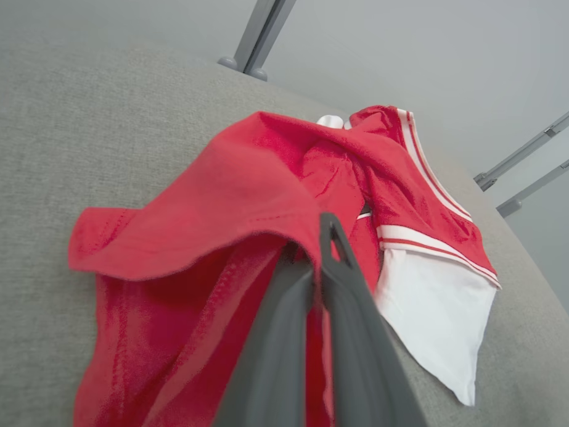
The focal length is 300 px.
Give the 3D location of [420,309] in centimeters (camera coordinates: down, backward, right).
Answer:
(7.7, -22.9, 10.7)

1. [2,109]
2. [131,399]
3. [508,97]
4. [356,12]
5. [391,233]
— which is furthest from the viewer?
[508,97]

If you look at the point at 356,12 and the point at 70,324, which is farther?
the point at 356,12

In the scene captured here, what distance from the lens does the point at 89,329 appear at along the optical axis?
0.473ft

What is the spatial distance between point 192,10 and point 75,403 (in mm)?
601

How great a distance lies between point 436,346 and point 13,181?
0.288m

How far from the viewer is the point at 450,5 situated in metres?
0.575

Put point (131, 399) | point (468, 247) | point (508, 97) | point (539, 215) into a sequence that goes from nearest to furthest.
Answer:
point (131, 399) → point (468, 247) → point (508, 97) → point (539, 215)

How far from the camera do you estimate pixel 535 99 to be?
823 millimetres

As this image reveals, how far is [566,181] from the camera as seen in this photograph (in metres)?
0.904

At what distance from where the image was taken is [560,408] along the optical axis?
0.277m

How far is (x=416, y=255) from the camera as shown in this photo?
0.244 m

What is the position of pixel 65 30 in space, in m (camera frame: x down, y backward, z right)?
(-0.150, -0.257, -0.180)

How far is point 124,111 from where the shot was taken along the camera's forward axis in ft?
0.740

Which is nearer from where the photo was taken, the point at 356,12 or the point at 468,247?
the point at 468,247

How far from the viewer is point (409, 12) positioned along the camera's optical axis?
1.906ft

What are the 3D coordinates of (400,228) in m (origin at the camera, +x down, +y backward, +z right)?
(0.013, -0.242, 0.096)

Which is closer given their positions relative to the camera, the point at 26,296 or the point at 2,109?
the point at 26,296

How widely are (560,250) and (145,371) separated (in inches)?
49.60

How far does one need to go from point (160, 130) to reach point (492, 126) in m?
1.053

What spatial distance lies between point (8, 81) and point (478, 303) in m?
0.396

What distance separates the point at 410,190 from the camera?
0.253m

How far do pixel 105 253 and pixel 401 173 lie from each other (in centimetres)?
21.7
